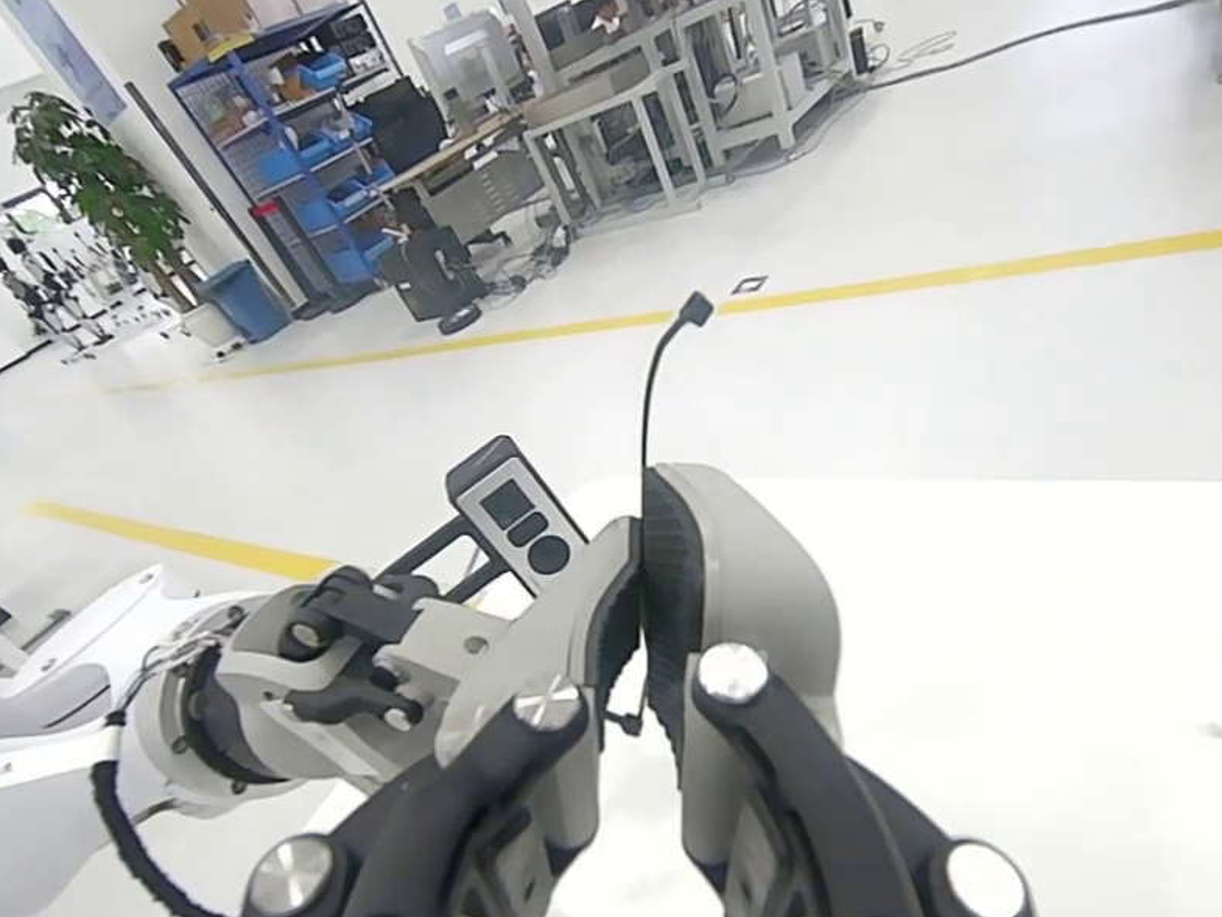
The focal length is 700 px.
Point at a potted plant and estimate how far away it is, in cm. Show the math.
Position in the image: (75, 156)
Opposite edges: (88, 221), (142, 167)
Size in pixels = √((142 - 88)² + (221 - 167)²) = 76 px
Real size ≈ 52.0 cm
Distance from the camera = focal length × real size / size in pixels = 700 × 52.0 / 76 = 478.9 cm
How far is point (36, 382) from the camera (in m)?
5.69
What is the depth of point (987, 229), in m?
2.30
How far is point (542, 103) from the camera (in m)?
3.85
